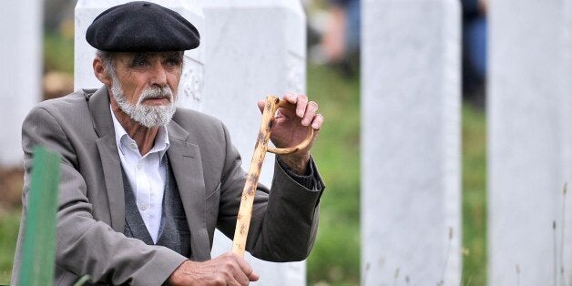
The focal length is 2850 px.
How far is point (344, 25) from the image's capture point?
35.4 metres

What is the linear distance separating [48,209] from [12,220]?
1508 cm

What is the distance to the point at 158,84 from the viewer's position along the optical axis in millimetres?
8113

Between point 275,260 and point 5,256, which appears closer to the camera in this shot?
point 275,260

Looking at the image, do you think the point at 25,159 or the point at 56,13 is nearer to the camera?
the point at 25,159

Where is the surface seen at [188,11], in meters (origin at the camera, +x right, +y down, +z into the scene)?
(-0.35, -0.48, 10.29)

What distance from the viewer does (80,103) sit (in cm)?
826

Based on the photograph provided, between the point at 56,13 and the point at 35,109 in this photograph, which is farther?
the point at 56,13

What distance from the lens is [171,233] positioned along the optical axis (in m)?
8.23

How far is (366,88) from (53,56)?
16376mm

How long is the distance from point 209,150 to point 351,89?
83.5 feet

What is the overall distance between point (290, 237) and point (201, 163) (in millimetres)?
385

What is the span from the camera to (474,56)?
35430mm

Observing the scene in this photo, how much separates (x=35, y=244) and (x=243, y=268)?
1.78 meters

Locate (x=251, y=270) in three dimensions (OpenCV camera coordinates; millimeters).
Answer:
(-89, 333, 7421)

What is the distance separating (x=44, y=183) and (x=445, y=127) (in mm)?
9217

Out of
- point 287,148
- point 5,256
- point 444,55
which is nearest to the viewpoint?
point 287,148

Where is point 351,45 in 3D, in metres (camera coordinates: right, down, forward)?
(0.82, -1.23, 35.82)

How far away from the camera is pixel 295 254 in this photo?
8.44 meters

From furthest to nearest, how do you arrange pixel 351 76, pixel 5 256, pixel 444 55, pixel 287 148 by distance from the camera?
pixel 351 76, pixel 5 256, pixel 444 55, pixel 287 148

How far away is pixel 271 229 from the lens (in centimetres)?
837

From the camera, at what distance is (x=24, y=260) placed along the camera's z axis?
18.9 feet

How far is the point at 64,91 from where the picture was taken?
27302 millimetres
